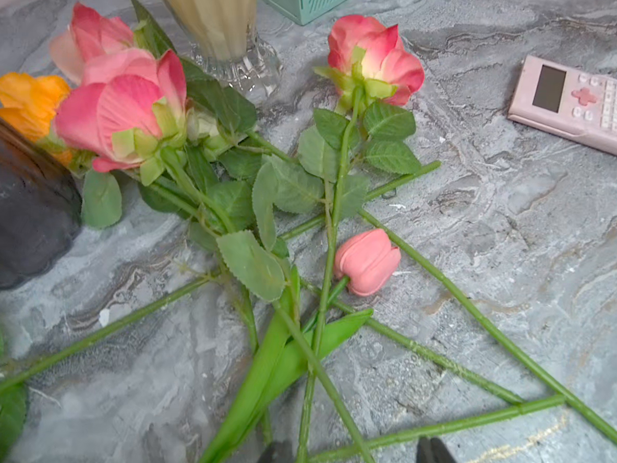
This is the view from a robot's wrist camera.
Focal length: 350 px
### What direction, left or right, puts the gripper in line with the rose stem located at (395, 183)? Answer in JSON.
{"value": "right"}

### What direction, left or right, puts the gripper in line with the green stem located at (423, 261)? Answer in JSON.
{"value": "right"}

### What is the remaining forward travel for the fingers to reach the green stem located at (423, 261) in meters? Answer in JSON.
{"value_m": 0.151}

### What is the projected distance from the fingertips to the rose stem located at (395, 183) along the approach direction in meters? Answer in JSON.
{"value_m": 0.208}

